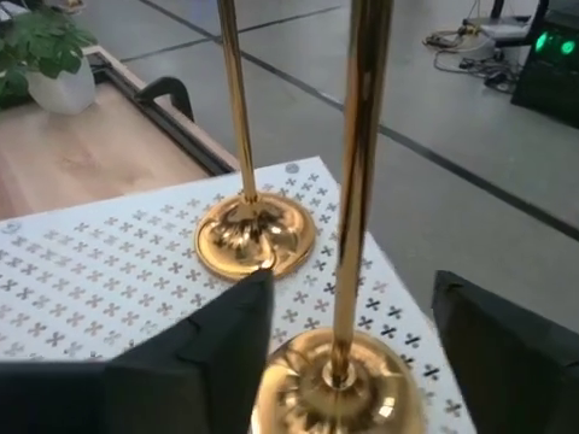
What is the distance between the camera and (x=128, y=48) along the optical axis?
9.458 ft

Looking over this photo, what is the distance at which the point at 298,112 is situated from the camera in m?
2.202

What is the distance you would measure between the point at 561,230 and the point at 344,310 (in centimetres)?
175.2

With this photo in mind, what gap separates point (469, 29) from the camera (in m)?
2.957

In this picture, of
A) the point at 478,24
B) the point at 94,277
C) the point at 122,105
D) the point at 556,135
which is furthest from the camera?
the point at 478,24

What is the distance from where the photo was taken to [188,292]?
0.196 meters

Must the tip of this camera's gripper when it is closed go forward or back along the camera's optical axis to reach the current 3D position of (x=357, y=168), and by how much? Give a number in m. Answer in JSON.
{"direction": "back", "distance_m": 0.037}

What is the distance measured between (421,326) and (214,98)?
2.324 m

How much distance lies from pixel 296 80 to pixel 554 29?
1.464 metres

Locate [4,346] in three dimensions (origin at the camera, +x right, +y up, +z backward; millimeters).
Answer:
(-123, -56, -177)

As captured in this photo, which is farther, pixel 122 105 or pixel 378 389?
pixel 122 105

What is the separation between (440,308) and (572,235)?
1.741 m

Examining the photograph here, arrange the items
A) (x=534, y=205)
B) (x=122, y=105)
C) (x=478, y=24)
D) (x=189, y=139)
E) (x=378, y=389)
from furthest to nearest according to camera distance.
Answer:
1. (x=478, y=24)
2. (x=534, y=205)
3. (x=122, y=105)
4. (x=189, y=139)
5. (x=378, y=389)

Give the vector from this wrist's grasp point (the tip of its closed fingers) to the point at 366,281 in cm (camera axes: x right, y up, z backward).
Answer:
(2.1, -1.4, -8.8)

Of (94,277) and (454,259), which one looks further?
(454,259)

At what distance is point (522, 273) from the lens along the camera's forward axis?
1346 mm

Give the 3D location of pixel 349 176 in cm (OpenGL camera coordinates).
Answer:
(1.1, 0.8, -7.3)

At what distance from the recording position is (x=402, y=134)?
2025 mm

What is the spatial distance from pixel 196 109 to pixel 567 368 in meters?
2.331

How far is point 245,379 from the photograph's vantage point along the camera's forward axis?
8.0 cm

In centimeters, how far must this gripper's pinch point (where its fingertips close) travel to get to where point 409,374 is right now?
7.0

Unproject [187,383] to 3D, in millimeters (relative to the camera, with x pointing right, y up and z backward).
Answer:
(-14, -23, -55)

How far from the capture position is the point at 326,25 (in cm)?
320.1

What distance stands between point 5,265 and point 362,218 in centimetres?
20.9

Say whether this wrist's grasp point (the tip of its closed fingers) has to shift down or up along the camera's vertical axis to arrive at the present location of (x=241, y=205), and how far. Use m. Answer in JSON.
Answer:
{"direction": "up", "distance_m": 0.025}

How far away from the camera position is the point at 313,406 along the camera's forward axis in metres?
0.138

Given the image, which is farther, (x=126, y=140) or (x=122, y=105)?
(x=122, y=105)
